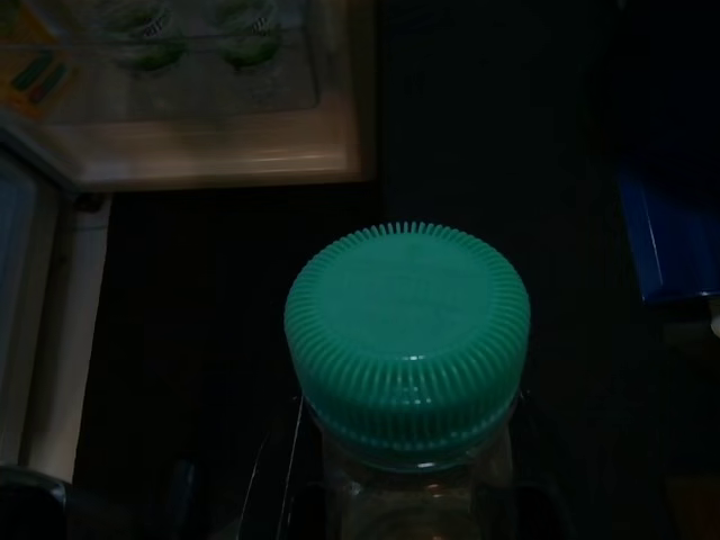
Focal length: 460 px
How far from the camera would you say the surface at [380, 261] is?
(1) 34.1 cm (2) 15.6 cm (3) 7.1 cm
3
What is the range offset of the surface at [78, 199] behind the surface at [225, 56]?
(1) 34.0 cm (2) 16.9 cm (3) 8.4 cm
1
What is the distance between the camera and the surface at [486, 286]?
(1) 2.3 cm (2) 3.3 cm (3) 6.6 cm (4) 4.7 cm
3
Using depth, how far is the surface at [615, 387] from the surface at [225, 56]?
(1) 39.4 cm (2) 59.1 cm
2
